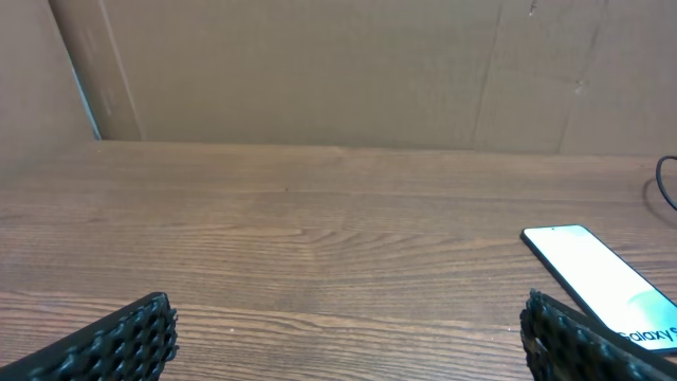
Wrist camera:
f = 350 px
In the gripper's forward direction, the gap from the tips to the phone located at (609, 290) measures 0.17 meters.
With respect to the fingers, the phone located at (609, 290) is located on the right.
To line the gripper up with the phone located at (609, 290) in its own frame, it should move 0.25 meters to the right and 0.15 meters down.
